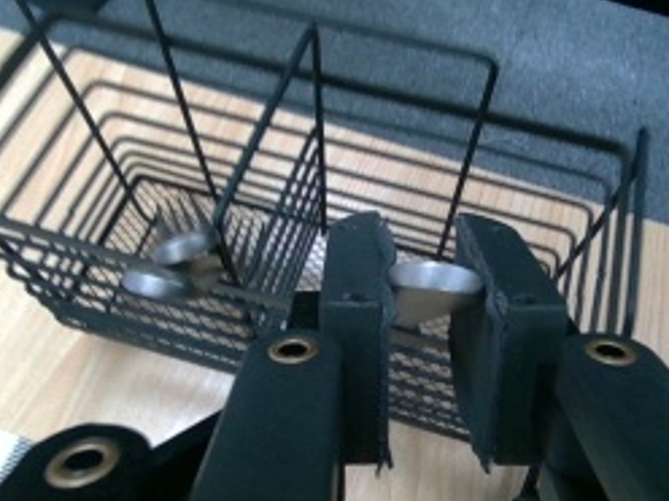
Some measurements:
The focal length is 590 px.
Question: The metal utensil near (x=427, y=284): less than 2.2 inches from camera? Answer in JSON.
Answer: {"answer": false}

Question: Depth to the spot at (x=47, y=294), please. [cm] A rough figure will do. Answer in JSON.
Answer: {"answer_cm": 24}

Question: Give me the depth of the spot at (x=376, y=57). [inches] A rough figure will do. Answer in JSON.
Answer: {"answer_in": 51}

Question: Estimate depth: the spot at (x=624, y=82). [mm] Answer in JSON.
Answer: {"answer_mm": 1255}

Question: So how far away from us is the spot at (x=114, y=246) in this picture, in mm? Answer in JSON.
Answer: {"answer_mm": 301}

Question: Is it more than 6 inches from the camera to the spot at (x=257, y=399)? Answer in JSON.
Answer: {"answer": false}

